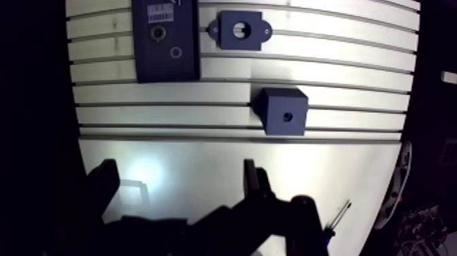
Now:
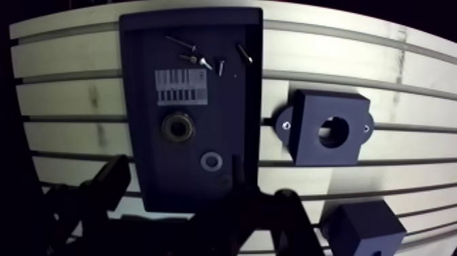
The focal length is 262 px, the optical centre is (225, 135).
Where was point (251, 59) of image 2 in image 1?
out of view
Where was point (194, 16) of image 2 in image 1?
out of view
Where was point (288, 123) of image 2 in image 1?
[216, 28]
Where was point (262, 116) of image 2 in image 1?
[201, 26]
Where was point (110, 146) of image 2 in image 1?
[121, 50]
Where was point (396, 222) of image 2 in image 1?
[301, 95]
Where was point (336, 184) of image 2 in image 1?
[256, 72]
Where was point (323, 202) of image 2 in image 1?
[249, 85]
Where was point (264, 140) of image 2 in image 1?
[204, 40]
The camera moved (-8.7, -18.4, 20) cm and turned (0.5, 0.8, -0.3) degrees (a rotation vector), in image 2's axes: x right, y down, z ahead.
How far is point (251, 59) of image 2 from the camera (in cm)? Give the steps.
In image 1: out of view, so can't triangulate
Estimated depth ≈ 23.1 cm
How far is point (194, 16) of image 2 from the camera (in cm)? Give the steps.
In image 1: out of view, so can't triangulate
Estimated depth ≈ 19.8 cm
